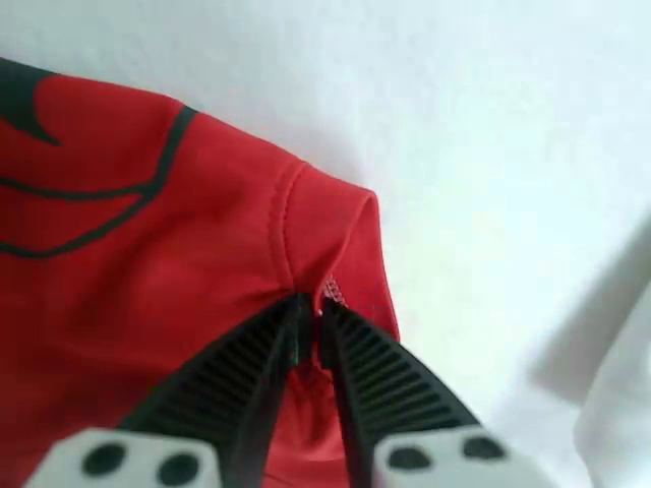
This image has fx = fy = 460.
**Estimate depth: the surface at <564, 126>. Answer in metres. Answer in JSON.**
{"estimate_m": 0.130}

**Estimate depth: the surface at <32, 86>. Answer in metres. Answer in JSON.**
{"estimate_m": 0.121}

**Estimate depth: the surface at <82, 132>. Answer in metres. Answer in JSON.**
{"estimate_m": 0.125}

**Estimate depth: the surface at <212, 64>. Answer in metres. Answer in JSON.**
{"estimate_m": 0.126}

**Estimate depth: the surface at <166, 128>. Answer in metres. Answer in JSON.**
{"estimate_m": 0.124}

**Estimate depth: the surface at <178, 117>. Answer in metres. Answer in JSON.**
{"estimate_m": 0.123}

